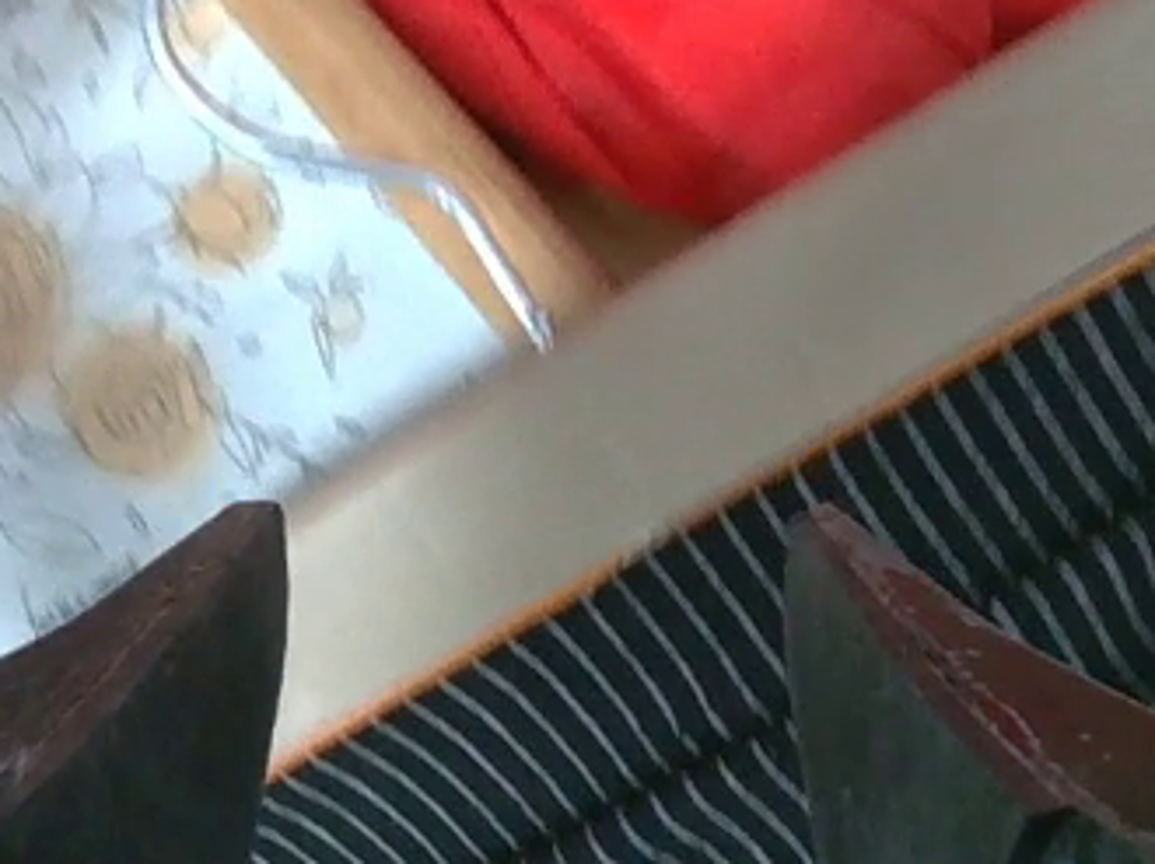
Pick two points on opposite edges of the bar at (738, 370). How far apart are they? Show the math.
Physical size ~ 2.9 cm
Edges: (672, 261), (794, 461)
Size in the image = sqrt((794 - 672)**2 + (461 - 261)**2) = 234 px
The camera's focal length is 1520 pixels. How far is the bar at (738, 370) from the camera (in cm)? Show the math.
Distance = focal length * physical size / size in the image = 1520 * 2.9 / 234 = 18.8 cm
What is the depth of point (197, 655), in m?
0.106
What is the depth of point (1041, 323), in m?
0.183
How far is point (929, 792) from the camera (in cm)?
8.8
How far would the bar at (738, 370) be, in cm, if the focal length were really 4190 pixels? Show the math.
Distance = focal length * physical size / size in the image = 4190 * 2.9 / 234 = 51.9 cm
